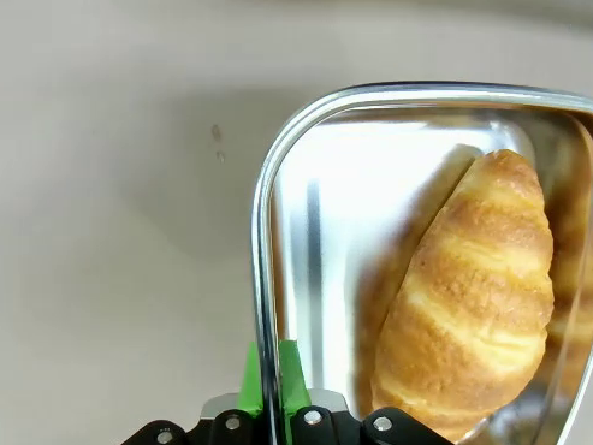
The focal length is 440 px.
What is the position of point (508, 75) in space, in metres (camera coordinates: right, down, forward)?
(0.161, -0.112, 0.292)

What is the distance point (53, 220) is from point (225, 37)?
15.1cm

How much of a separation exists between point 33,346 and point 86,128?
0.150m

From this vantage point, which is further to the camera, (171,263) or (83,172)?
(171,263)

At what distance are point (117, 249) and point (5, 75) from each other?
13.1 centimetres

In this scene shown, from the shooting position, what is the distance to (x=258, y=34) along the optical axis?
0.806ft

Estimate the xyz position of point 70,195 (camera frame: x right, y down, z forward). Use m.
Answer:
(-0.134, -0.017, 0.236)

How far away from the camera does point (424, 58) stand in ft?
0.899

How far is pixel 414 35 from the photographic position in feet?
0.883

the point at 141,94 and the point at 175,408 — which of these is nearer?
the point at 141,94

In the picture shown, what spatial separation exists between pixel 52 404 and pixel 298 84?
0.276m

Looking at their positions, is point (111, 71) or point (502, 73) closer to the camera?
point (111, 71)

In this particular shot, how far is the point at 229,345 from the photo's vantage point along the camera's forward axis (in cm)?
28.1

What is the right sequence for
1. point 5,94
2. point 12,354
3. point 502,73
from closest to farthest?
1. point 5,94
2. point 12,354
3. point 502,73

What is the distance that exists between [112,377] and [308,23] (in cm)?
26.4

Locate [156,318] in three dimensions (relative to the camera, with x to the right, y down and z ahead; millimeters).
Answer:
(-89, 61, 265)

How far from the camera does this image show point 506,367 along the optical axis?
167 millimetres

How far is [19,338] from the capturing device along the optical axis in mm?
244

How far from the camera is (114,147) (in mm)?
238

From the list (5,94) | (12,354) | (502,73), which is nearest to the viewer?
(5,94)

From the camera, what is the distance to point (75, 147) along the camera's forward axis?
0.232 meters

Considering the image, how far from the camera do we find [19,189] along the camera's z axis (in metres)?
0.227

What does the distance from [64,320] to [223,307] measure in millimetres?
106
